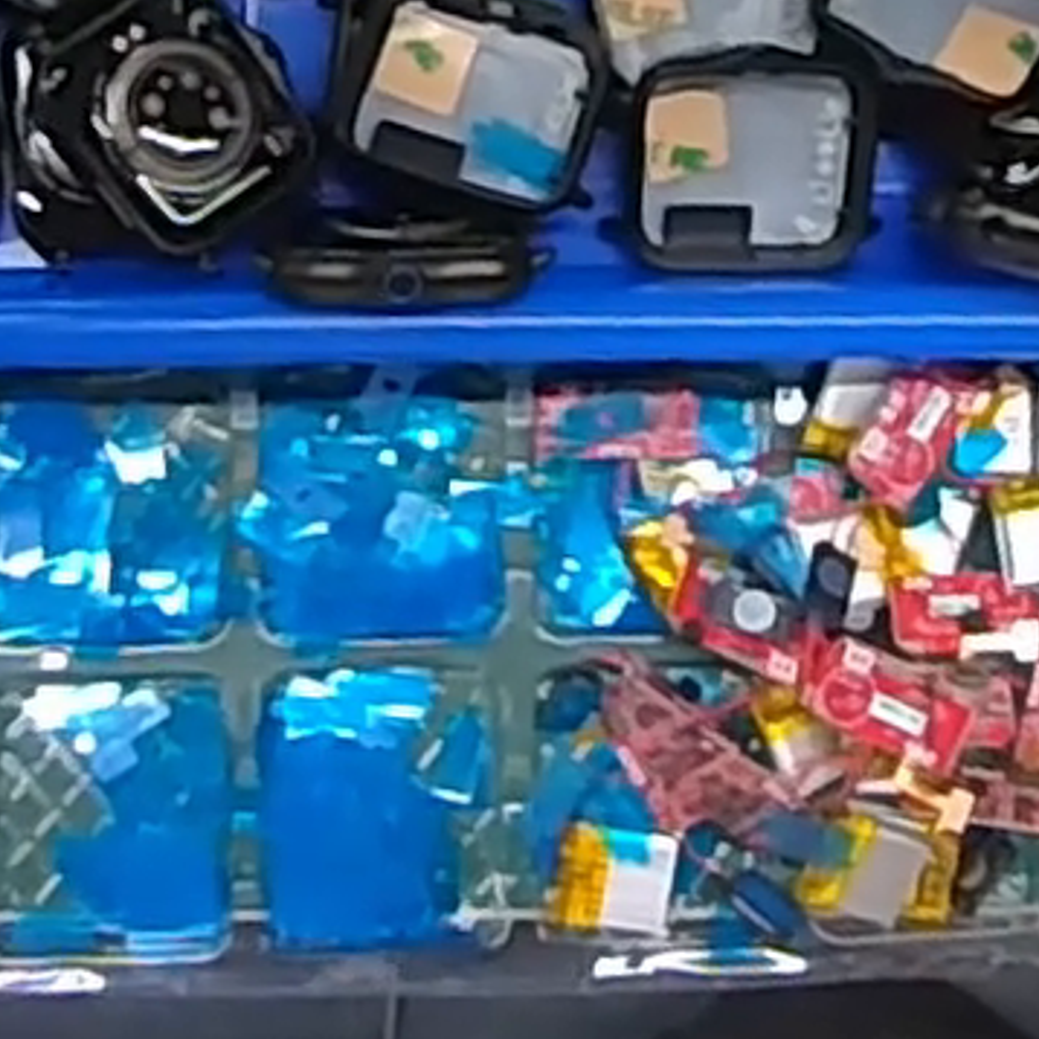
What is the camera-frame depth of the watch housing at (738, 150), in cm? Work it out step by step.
Edges: (629, 164), (875, 164)
Actual size across the view ≈ 4.3 cm
Apparent size = 875 - 629 = 246 px
Focal length ≈ 1870 px
Distance from the camera = focal length * actual size / apparent size = 1870 * 4.3 / 246 = 32.7 cm
